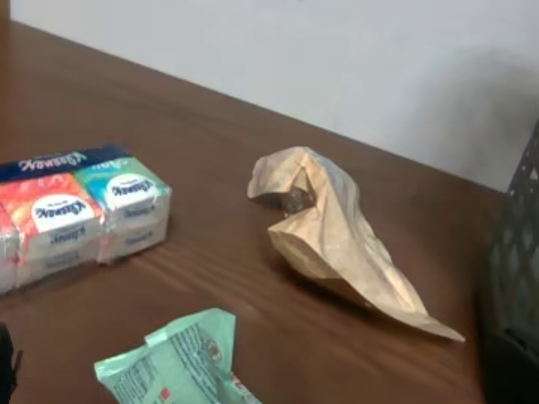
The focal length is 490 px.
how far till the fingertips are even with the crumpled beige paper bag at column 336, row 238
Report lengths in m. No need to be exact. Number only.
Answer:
0.23
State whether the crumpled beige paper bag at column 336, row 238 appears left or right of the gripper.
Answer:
right
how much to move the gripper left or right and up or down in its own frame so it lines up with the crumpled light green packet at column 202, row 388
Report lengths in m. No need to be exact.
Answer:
left: 0.02; down: 0.12
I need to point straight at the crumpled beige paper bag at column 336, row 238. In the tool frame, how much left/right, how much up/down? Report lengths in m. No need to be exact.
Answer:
right: 0.06; down: 0.12
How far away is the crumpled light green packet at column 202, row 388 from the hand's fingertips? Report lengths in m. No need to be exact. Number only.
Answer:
0.15
